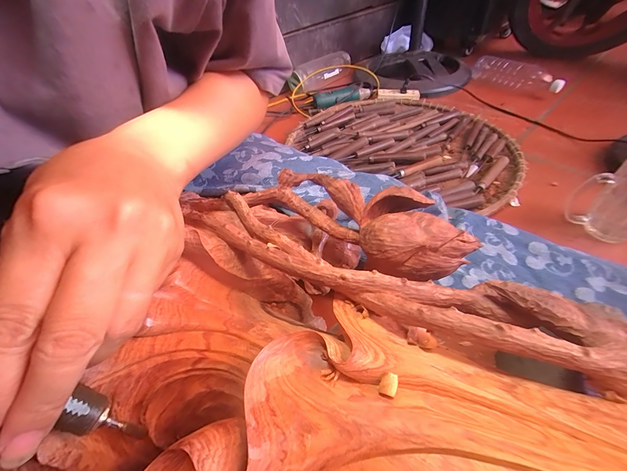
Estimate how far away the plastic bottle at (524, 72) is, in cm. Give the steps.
Edges: (472, 66), (565, 85)
True size parallel to the image plane ≈ 28.6 cm
Size in pixels = √((565 - 472)² + (85 - 66)²) = 95 px
Focal length ≈ 270 px
Distance = focal length · true size / size in pixels = 270 · 28.6 / 95 = 81.3 cm
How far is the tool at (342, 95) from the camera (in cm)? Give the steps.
Edges: (314, 102), (369, 89)
True size parallel to the image plane ≈ 17.0 cm
Size in pixels = √((369 - 314)² + (102 - 89)²) = 57 px
Distance = focal length · true size / size in pixels = 270 · 17.0 / 57 = 80.5 cm
